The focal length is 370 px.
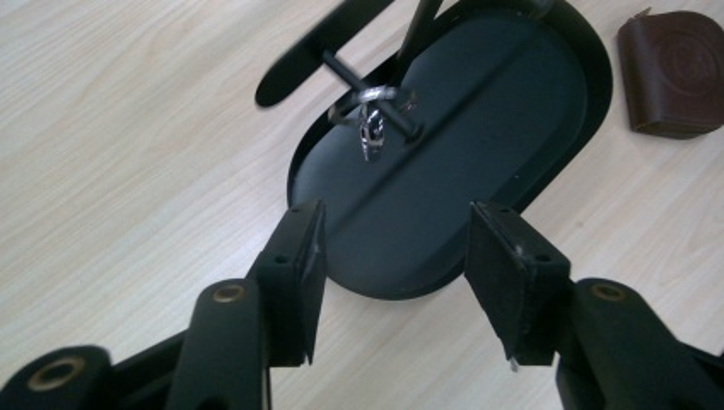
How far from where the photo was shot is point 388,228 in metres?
0.289

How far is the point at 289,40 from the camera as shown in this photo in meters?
0.307

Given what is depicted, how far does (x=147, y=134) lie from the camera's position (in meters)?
0.285

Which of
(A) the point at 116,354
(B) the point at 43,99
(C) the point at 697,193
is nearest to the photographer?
(A) the point at 116,354

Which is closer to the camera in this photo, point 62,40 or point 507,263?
point 507,263

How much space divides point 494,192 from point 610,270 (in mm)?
115

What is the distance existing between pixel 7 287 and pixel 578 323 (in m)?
0.350

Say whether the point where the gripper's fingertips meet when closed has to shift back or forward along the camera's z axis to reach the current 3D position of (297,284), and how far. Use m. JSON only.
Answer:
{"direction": "back", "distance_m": 0.040}

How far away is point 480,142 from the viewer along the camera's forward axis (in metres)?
0.307

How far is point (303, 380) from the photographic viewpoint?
10.49 inches

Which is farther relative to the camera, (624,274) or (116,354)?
(624,274)

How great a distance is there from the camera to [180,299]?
10.58 inches

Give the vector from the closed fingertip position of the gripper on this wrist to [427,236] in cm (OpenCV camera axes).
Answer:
(4.2, 1.7, 17.8)

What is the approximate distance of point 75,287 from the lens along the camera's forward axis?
0.264 meters

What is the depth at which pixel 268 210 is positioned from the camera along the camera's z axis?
28.4 cm

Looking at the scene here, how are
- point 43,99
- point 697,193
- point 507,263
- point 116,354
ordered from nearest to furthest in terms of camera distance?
point 507,263 → point 116,354 → point 43,99 → point 697,193

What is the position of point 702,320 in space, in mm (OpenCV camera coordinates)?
(278, 94, 301)

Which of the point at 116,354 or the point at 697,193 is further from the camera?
the point at 697,193

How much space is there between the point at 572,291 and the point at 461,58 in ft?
0.944

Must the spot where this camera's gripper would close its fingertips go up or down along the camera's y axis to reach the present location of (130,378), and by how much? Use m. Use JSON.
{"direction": "down", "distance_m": 0.021}

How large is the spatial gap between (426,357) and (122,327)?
221 mm

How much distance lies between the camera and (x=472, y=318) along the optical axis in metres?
0.285

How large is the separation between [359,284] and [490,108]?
18.2 cm

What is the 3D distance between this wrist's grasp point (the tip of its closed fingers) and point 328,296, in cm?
17.7

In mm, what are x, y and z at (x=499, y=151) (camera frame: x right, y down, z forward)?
(114, -45, 307)

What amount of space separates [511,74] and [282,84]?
0.264m

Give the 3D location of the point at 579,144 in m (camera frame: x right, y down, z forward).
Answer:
(0.183, -0.051, 0.310)
